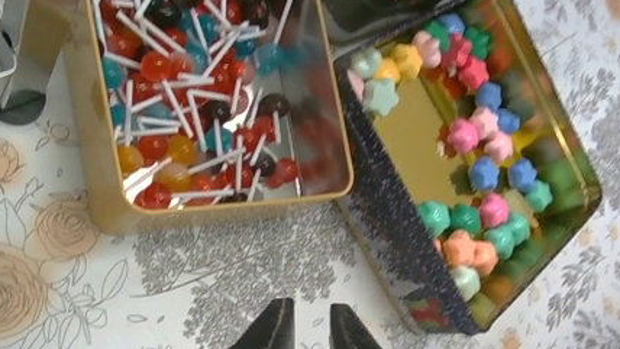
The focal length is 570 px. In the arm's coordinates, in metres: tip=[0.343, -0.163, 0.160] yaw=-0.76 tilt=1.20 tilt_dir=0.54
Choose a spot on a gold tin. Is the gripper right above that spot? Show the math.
Gold tin: at (316, 142)
Going straight down, the gripper lands at: (144, 343)
Error right in the image ≈ 0.073 m
Error up in the image ≈ 0.106 m
Image right, in the arm's axes = (cos(yaw), sin(yaw)) = (cos(-0.76), sin(-0.76)) = (0.725, -0.689)
Image up, in the arm's axes = (-sin(yaw), cos(yaw)) = (0.689, 0.725)
Move = error right × image right + error up × image up = 0.073 × (0.725, -0.689) + 0.106 × (0.689, 0.725) = (0.126, 0.027) m
Goal = tip + move = (0.343, -0.163) + (0.126, 0.027) = (0.469, -0.136) m
Length of the move = √(0.126² + 0.027²) = 0.129 m
Lined up (within 0.02 m)? 0.129 ≥ 0.02, so no
